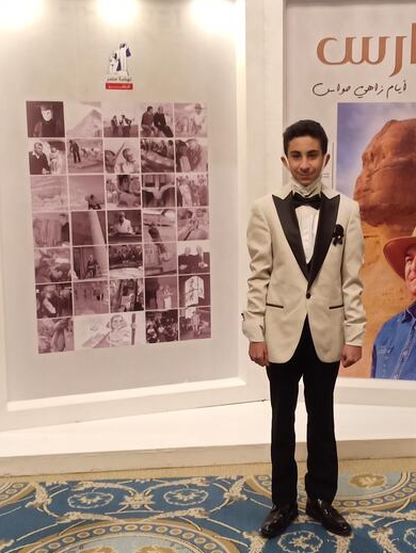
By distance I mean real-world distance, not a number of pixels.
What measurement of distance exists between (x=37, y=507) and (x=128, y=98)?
207 cm

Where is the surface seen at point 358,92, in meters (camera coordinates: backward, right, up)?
(-4.54, 0.80, 0.98)

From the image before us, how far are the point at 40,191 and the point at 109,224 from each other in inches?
15.2

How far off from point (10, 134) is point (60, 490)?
176 cm

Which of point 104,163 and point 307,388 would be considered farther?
point 104,163

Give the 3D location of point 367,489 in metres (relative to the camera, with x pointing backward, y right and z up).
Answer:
(-3.85, 0.72, -0.96)

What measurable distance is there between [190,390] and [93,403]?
1.70 feet

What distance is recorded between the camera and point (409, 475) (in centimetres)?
401

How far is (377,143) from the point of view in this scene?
179 inches

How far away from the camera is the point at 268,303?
11.1 feet

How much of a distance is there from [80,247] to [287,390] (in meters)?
1.58

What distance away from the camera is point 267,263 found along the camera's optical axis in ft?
11.1

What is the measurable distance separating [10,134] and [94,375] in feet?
4.30

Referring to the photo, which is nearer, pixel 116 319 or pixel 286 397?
pixel 286 397

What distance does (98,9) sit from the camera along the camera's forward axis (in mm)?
4419

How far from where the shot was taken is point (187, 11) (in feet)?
14.9

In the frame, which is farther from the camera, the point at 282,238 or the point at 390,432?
the point at 390,432

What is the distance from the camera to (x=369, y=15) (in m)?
4.46

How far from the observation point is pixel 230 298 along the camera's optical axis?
189 inches

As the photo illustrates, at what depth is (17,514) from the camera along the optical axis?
376 cm

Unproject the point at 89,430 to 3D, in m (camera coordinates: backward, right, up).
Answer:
(-4.40, -0.59, -0.78)
